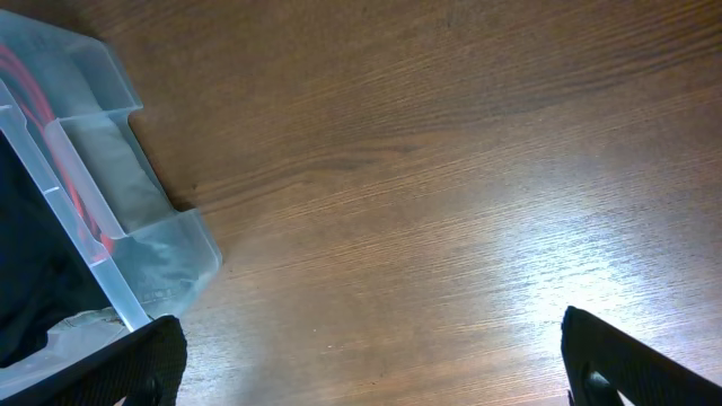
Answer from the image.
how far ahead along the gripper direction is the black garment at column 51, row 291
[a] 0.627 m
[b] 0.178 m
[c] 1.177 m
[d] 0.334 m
b

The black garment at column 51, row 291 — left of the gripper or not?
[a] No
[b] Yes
b

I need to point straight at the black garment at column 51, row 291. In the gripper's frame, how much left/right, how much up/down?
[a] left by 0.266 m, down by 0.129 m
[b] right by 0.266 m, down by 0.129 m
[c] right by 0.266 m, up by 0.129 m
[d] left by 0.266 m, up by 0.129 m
a

